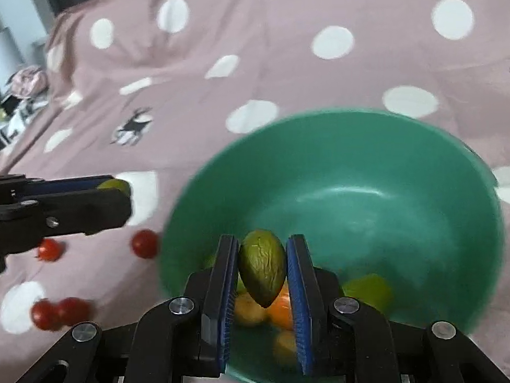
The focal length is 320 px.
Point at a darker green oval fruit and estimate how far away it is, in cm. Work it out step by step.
Position in the image: (262, 266)
Edge pixels: (260, 306), (264, 229)
Size in the image = √((264 - 260)² + (306 - 229)²) = 77 px
Real size ≈ 2.8 cm
Depth = focal length × real size / size in the image = 320 × 2.8 / 77 = 11.6 cm
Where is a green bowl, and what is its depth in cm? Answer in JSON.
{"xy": [373, 116], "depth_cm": 23.6}
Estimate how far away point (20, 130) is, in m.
0.680
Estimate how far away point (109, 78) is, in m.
0.651
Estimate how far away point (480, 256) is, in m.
0.148
